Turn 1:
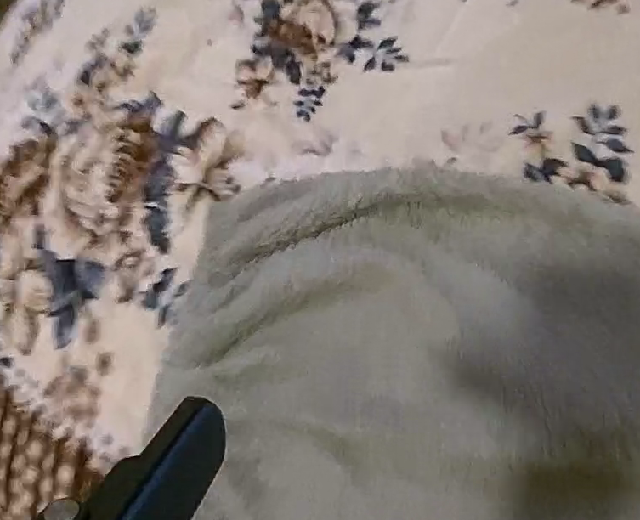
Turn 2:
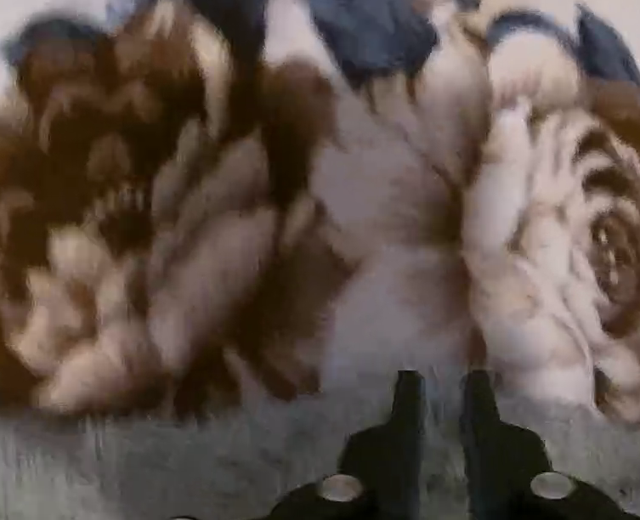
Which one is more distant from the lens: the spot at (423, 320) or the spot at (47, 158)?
the spot at (423, 320)

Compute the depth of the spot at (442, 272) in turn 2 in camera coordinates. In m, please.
0.155 meters

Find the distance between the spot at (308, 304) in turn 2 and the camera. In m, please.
0.147 meters

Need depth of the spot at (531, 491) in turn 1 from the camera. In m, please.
0.324 meters

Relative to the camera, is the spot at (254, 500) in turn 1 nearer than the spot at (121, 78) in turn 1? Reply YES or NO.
YES

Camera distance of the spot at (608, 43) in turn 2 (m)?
0.176 meters

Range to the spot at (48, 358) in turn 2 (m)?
0.132 meters

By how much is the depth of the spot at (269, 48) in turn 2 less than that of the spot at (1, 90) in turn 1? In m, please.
0.463 meters

